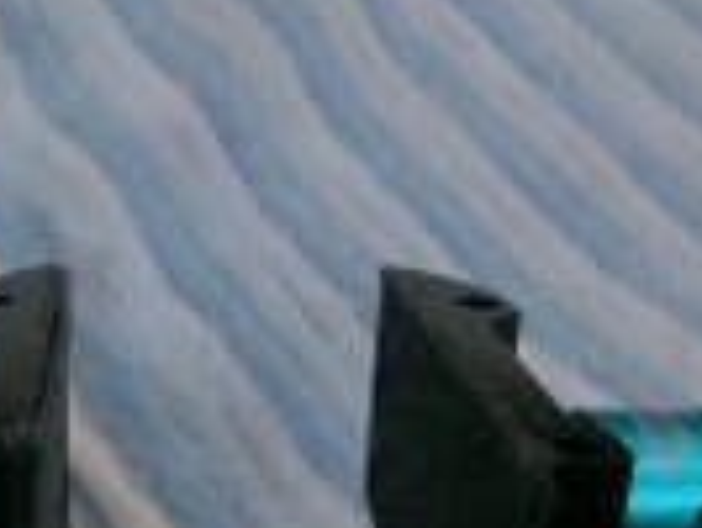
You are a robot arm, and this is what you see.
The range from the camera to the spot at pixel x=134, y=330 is 14 cm.
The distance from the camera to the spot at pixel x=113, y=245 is 15 cm.
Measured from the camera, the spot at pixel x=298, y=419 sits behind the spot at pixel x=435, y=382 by 5 cm.
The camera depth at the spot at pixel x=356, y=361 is 15 cm.
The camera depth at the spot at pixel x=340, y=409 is 15 cm.
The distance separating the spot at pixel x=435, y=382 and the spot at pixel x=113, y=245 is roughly 7 cm.
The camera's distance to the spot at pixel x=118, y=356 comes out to 14 cm.
